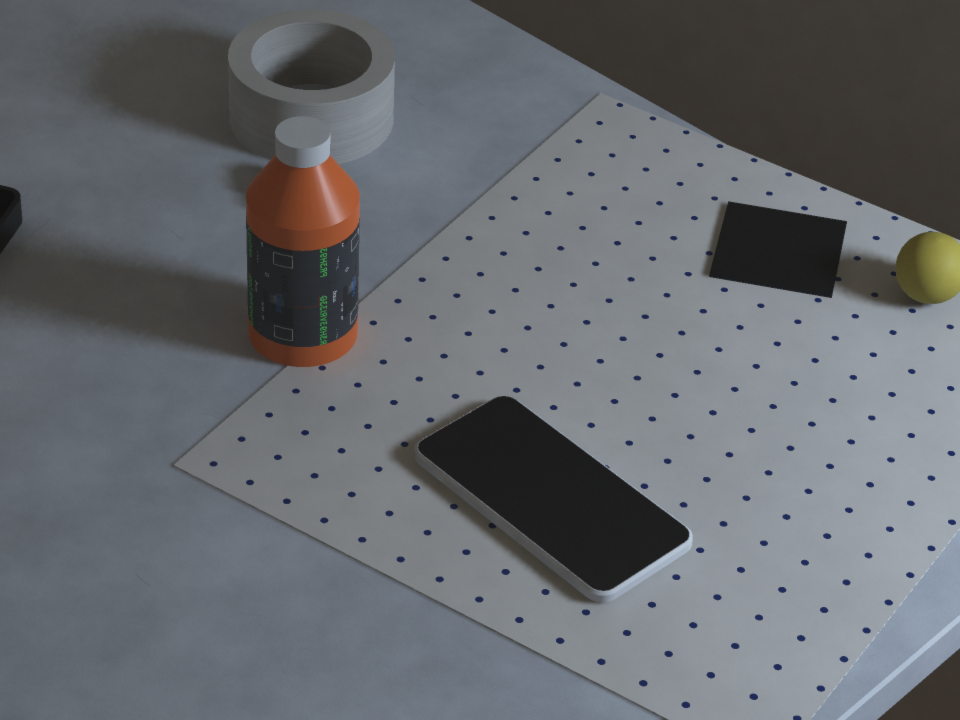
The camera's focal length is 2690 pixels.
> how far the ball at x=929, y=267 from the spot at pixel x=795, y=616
0.27 m.
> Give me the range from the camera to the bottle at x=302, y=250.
1.48 m.
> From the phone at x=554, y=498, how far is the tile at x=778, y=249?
0.27 m.
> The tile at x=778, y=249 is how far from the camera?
1.63 m.
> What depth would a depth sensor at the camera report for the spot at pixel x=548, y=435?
1.48 m.
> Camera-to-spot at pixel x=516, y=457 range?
1.47 m.
